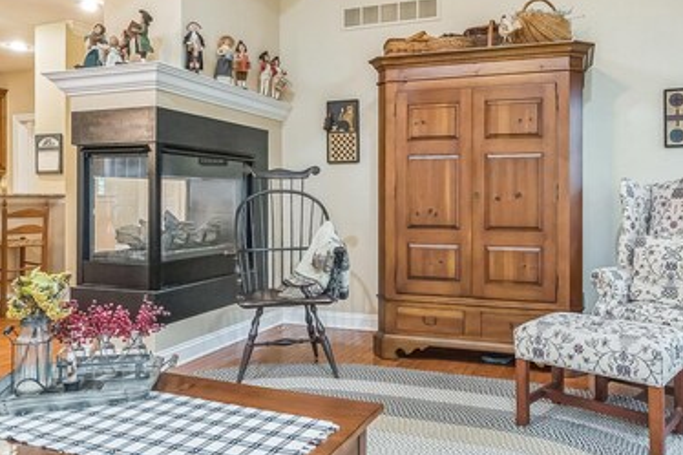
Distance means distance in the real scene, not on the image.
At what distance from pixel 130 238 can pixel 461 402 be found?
7.30 feet

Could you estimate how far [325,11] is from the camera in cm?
448

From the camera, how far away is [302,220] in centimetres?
429

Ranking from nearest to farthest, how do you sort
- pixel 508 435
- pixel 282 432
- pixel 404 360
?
pixel 282 432, pixel 508 435, pixel 404 360

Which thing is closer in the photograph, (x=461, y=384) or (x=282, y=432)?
(x=282, y=432)

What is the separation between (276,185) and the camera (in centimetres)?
449

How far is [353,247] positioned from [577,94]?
1957 mm

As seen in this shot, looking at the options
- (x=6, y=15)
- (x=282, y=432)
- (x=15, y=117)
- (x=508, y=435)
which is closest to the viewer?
(x=282, y=432)

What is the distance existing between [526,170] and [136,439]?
2.62 metres

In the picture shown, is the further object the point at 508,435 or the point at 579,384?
the point at 579,384

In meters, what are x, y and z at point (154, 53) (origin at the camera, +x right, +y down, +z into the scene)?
(-1.11, -1.05, 3.66)

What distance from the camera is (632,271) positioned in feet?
9.49

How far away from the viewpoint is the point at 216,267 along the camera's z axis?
13.4 ft

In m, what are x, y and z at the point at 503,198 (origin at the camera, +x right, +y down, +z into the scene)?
(0.96, -0.17, 3.39)

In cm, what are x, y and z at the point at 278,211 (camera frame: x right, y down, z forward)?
(-46, -13, 457)

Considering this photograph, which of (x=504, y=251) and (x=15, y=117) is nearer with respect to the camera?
(x=504, y=251)

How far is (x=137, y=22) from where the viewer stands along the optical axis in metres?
3.70

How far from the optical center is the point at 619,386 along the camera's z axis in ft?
9.58

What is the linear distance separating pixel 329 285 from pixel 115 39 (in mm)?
1981

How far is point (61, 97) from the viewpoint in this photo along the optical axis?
227 inches

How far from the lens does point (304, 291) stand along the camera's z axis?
3287 millimetres

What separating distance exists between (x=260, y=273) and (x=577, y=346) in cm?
252

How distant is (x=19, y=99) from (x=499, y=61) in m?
6.74
